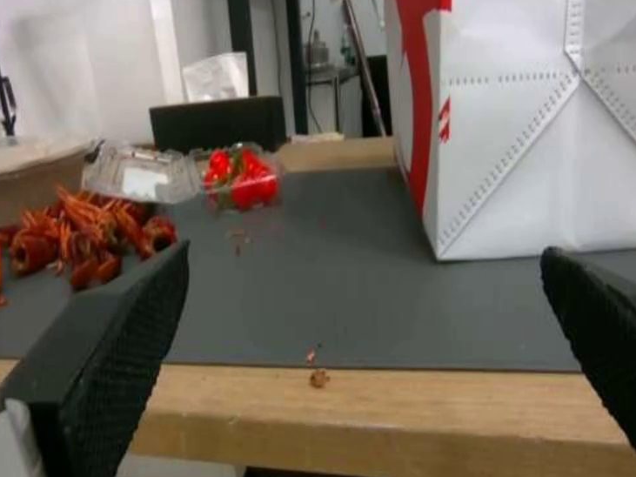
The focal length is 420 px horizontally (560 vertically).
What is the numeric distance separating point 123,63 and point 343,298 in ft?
2.471

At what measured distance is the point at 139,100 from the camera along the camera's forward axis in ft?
2.813

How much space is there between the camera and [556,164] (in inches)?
11.28

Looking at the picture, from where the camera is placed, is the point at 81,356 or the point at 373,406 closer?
the point at 81,356

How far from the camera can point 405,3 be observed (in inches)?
12.98

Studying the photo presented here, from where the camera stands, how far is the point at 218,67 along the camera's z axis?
2.622 ft

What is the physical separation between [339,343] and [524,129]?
0.168 metres

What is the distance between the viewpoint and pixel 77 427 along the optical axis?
0.070 m

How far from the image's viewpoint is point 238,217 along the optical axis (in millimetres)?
456

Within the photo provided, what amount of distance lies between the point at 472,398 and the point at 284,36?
1.186m

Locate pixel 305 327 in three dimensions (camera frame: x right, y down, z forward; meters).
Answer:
(-0.007, 0.040, 0.255)

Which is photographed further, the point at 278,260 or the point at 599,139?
the point at 278,260

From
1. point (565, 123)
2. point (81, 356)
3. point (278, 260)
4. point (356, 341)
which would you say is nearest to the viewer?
point (81, 356)

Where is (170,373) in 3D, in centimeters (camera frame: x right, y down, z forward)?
(-7.9, 5.5, 23.1)

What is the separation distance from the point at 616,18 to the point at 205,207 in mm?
397

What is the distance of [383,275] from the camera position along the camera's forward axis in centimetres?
30.1

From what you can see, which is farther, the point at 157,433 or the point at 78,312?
the point at 157,433

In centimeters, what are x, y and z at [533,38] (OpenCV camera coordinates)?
(14.1, -9.7, 27.0)

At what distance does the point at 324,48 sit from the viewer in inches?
77.67

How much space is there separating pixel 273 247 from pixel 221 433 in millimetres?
183

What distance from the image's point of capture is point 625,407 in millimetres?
88

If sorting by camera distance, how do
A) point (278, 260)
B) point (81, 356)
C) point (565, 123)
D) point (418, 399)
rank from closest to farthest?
1. point (81, 356)
2. point (418, 399)
3. point (565, 123)
4. point (278, 260)

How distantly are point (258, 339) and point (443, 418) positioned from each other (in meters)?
0.113
